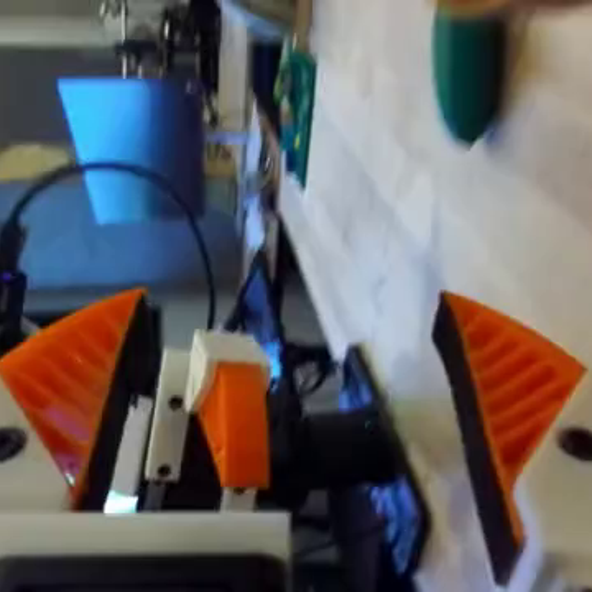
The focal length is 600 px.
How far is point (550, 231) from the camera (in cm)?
29.1
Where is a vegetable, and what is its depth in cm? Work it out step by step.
Position in the image: (469, 74)
Edge pixels: (437, 76), (504, 80)
Apparent size = sqrt((504 - 437)^2 + (80 - 76)^2) = 67 px
Physical size: about 3.5 cm
Depth = focal length * physical size / apparent size = 600 * 3.5 / 67 = 31.3 cm
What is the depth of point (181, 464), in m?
0.328
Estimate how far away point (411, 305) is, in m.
0.465
